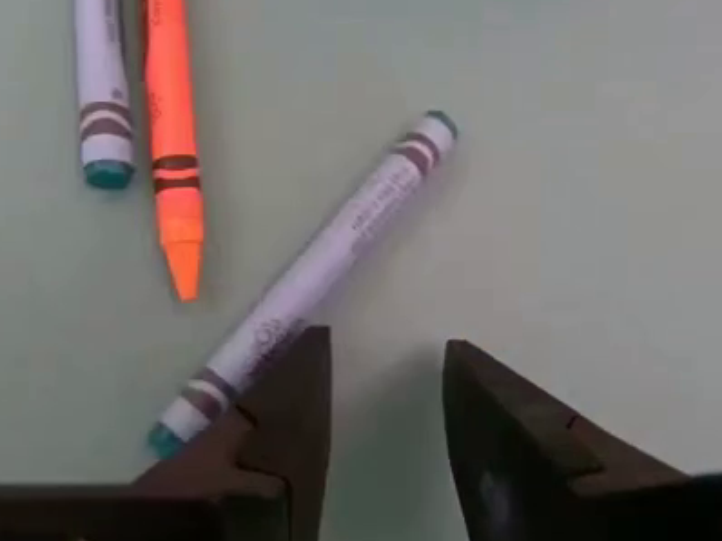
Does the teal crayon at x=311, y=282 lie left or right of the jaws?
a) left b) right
a
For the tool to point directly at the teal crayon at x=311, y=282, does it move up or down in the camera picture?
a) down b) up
b
